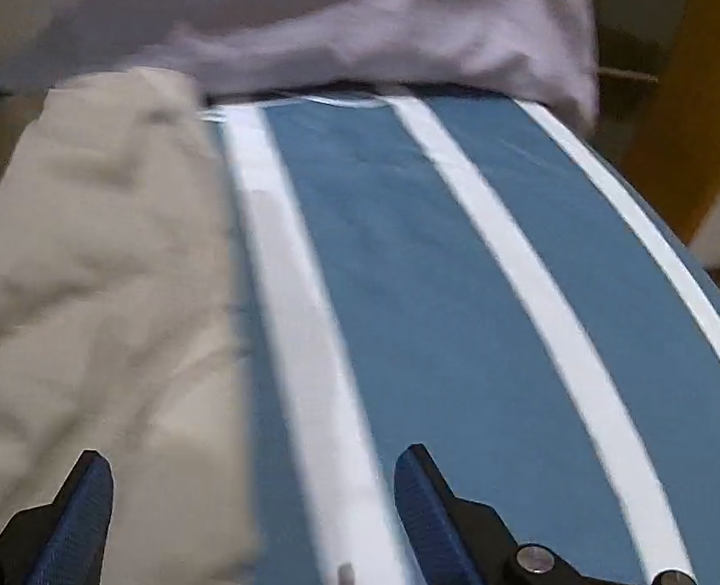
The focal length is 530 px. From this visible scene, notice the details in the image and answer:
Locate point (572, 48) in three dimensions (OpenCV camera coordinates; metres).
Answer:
(0.227, -0.246, 0.465)

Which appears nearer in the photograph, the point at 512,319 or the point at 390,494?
the point at 390,494

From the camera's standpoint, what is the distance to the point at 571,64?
46.6 centimetres

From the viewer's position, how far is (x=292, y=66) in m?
0.368

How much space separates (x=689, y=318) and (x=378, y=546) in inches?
9.74

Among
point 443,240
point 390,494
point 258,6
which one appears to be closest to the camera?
point 390,494

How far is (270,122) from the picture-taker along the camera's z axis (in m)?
0.346

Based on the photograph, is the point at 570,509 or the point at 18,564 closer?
the point at 18,564

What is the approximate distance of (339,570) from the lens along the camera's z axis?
0.542 ft

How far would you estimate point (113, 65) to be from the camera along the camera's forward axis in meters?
0.329

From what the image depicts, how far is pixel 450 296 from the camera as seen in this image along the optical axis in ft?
0.856

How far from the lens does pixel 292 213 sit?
0.283 metres

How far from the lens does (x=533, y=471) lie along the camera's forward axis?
0.205m

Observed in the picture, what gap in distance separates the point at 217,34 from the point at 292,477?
304 millimetres

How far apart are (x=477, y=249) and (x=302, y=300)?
0.353 feet

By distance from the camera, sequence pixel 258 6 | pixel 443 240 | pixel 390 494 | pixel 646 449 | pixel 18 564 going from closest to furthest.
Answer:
pixel 18 564 < pixel 390 494 < pixel 646 449 < pixel 443 240 < pixel 258 6

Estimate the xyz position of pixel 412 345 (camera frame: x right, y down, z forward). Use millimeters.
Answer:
(24, 24, 236)

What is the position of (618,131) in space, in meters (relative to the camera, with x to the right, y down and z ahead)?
(0.641, -0.389, 1.131)

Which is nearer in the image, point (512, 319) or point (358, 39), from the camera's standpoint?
point (512, 319)

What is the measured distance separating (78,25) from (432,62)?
270 millimetres

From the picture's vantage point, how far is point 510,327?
0.254m

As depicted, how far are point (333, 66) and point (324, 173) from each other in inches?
4.68

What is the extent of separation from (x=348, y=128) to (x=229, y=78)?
3.85 inches
